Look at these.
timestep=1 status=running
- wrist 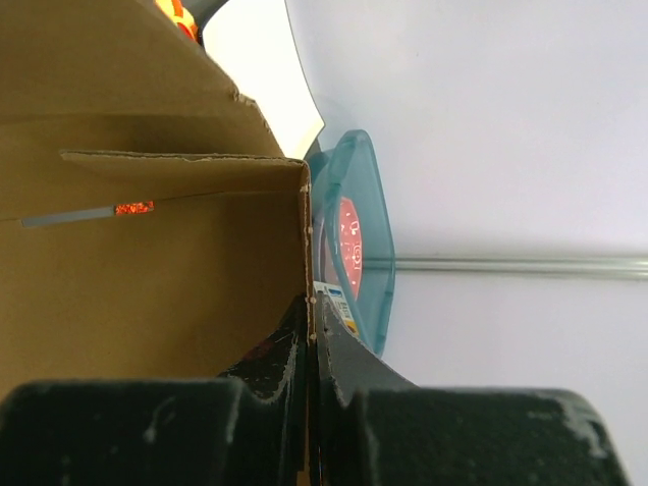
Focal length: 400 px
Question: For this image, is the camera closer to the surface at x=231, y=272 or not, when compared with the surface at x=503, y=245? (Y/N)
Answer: Y

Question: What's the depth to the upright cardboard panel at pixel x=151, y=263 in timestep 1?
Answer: 170 mm

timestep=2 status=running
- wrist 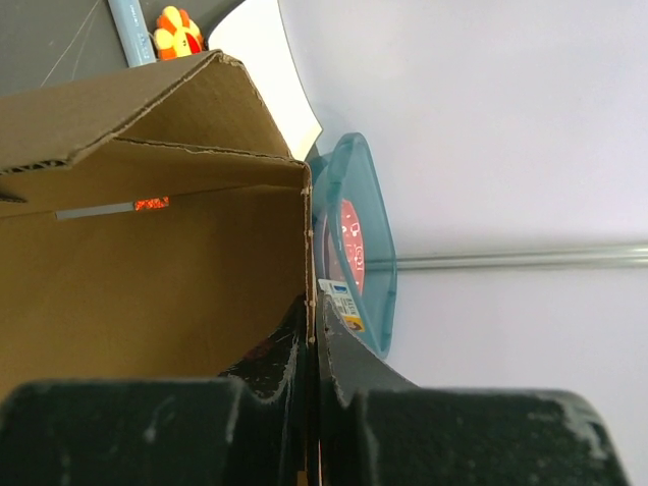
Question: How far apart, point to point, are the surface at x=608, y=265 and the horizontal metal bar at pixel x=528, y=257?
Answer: 136 mm

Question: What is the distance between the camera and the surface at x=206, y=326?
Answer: 166 mm

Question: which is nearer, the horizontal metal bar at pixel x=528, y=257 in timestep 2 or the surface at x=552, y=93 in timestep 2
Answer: The surface at x=552, y=93 in timestep 2

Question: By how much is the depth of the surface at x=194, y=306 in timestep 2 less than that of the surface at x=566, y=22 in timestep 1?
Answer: 310 mm

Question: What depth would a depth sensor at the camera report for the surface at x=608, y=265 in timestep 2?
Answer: 726 mm

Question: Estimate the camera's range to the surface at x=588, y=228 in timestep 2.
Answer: 716 mm

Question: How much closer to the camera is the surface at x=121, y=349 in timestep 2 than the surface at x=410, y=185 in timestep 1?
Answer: 536 mm

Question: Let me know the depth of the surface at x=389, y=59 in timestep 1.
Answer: 558 mm

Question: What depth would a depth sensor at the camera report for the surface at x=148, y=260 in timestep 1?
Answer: 171 mm

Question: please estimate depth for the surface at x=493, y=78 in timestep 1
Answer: 545 mm

